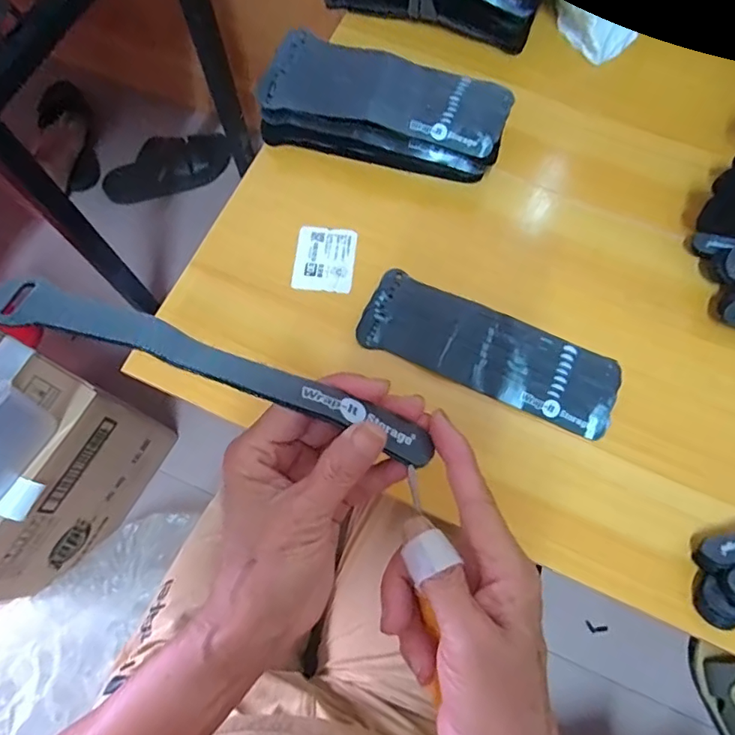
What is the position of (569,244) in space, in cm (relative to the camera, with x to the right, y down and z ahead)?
(17.9, -10.9, 46.2)

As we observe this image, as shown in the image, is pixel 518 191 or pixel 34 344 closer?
pixel 518 191

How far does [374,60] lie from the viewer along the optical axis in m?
0.445

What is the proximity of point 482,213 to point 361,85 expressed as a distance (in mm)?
148

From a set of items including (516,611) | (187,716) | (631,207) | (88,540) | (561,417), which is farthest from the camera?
(88,540)

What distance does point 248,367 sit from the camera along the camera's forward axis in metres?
0.230

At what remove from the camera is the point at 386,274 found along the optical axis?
427 millimetres

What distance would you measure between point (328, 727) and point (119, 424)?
49.1cm

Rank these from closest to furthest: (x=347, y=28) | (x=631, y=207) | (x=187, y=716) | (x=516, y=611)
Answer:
(x=516, y=611) → (x=187, y=716) → (x=631, y=207) → (x=347, y=28)

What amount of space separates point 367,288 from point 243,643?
278mm

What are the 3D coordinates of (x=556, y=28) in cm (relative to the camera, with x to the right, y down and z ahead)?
(19.1, -34.2, 52.6)

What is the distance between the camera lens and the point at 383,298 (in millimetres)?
416

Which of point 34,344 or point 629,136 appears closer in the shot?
point 629,136

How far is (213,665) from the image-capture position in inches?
8.91

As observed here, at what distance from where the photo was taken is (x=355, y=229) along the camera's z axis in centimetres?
44.6

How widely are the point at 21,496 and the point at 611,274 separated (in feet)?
2.176

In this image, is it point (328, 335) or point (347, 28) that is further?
point (347, 28)

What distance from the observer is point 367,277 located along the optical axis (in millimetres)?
428

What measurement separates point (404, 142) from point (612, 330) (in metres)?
0.236

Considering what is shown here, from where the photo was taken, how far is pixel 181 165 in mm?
1021

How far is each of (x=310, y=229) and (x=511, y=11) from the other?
0.888 feet

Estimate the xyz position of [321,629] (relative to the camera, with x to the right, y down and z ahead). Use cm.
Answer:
(-4.4, 25.0, 49.7)

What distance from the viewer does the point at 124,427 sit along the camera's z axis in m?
0.729
